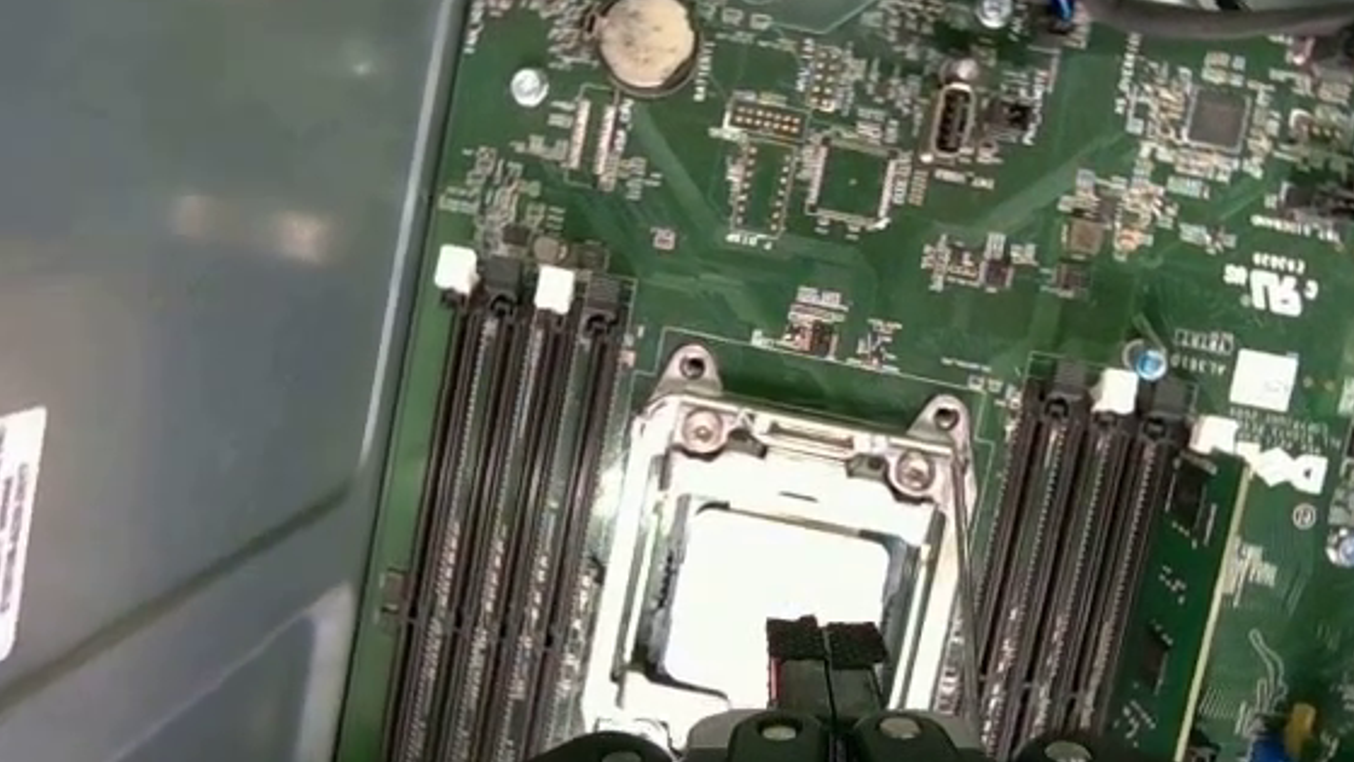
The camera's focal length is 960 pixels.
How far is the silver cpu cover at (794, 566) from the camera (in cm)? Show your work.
Physical size ≈ 7.6 cm
Opposite edges: (613, 533), (955, 597)
Size in the image = sqrt((955 - 613)^2 + (597 - 533)^2) = 348 px
Distance = focal length * physical size / size in the image = 960 * 7.6 / 348 = 21.0 cm
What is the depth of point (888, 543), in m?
0.204
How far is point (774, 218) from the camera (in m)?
0.206
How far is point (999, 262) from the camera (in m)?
0.206
